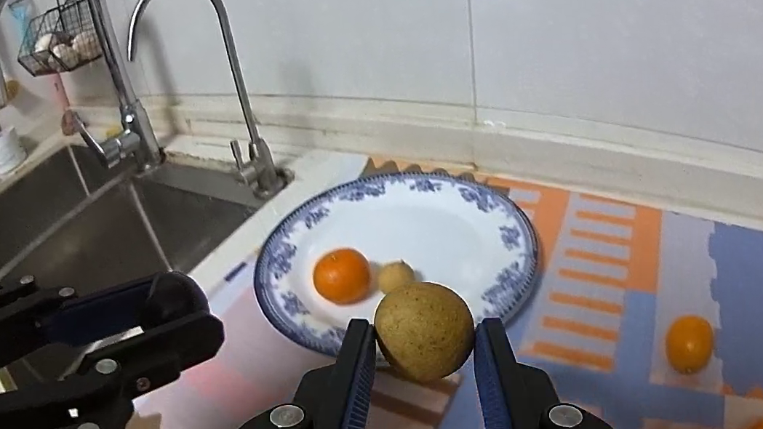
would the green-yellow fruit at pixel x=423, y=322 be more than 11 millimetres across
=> yep
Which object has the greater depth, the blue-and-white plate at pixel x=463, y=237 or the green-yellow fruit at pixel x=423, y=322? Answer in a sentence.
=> The blue-and-white plate is deeper.
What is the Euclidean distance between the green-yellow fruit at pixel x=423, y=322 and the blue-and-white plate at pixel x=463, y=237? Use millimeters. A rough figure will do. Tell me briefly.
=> approx 252 millimetres
